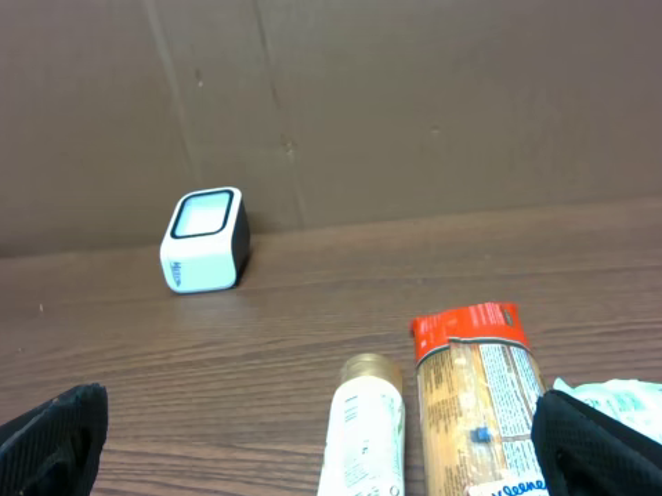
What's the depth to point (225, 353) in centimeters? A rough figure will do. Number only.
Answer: 42
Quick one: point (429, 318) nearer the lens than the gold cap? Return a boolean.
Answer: False
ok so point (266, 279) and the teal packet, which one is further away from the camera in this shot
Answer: point (266, 279)
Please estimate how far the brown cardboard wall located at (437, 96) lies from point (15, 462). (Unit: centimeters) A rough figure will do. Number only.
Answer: 57
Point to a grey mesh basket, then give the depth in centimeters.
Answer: Not in this picture.
